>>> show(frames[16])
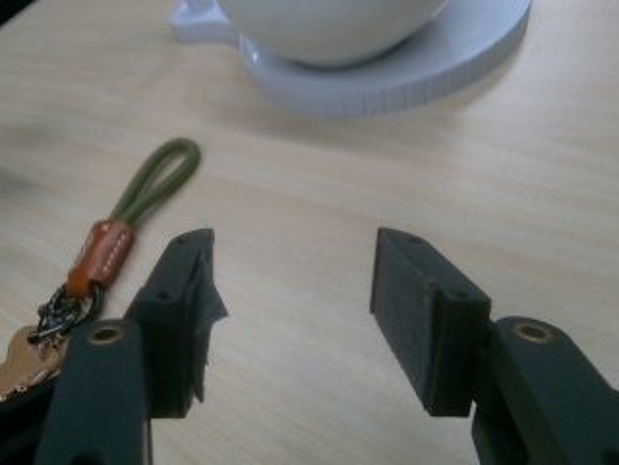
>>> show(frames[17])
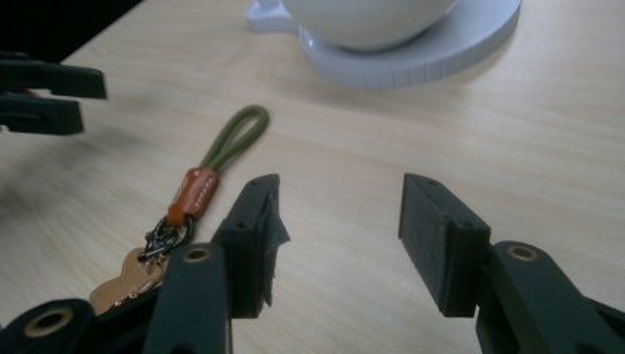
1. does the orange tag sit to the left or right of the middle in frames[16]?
left
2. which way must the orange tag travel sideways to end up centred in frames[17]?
right
